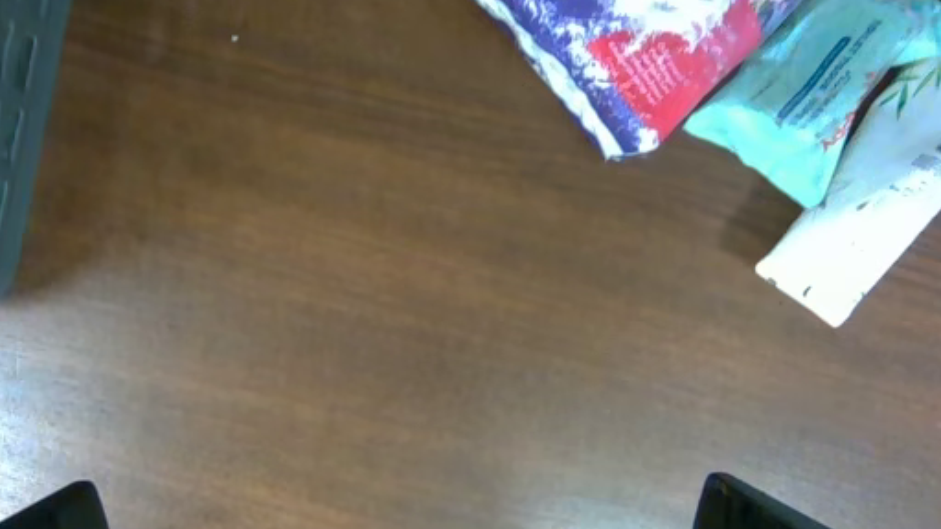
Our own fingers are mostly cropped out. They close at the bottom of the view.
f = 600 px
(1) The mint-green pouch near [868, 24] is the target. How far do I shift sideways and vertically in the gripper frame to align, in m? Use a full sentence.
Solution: Aligning the claw with the mint-green pouch near [868, 24] in the gripper's frame takes 0.239 m right and 0.066 m up.
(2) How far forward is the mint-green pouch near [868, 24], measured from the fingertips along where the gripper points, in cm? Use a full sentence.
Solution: The forward distance from the fingertips along the gripper's pointing direction to the mint-green pouch near [868, 24] is 26.7 cm.
